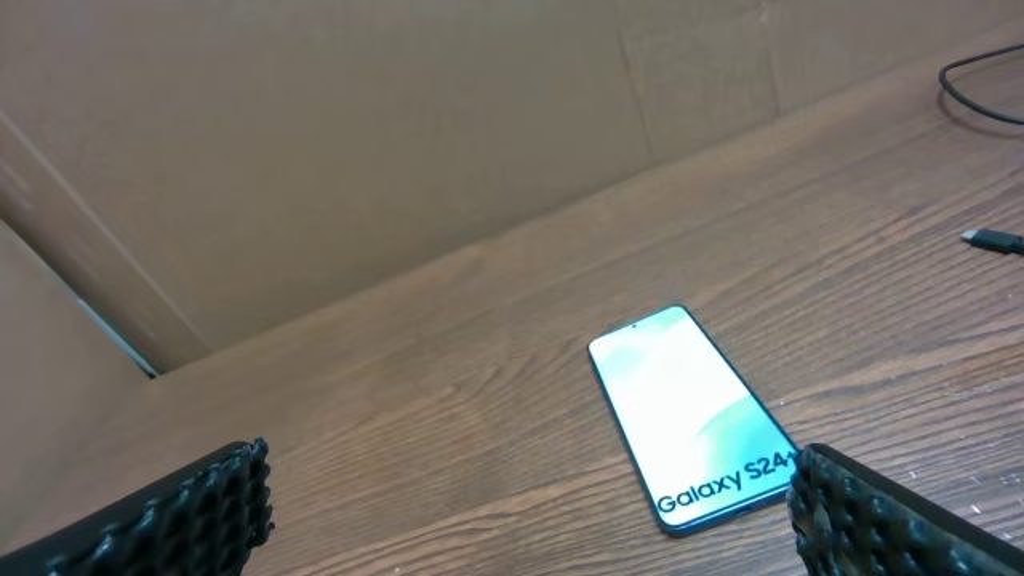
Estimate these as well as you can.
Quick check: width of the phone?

7.2 centimetres

